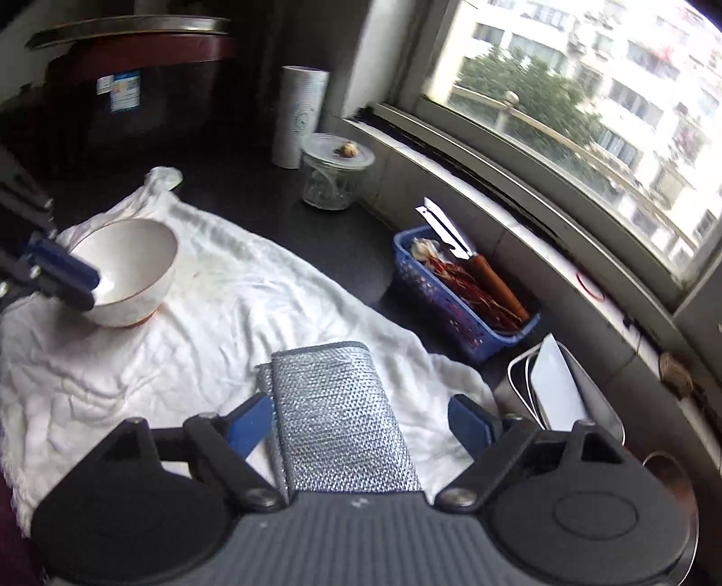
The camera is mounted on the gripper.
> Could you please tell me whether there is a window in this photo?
Yes, there is a window at the upper right.
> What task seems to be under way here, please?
It looks like a silvery cloth is being folded or picked up from the counter.
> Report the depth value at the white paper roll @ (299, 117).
Around 45.9 cm
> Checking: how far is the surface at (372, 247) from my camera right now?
Around 42.2 cm
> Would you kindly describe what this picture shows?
A gripper is held over a dark counter by a window, with a white cloth, a bowl, a folded silvery cloth, a blue basket and other household items on it.
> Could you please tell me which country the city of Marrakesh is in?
Morocco
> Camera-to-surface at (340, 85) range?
Around 44.2 cm
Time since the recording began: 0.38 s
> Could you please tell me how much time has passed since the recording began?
0.38 s
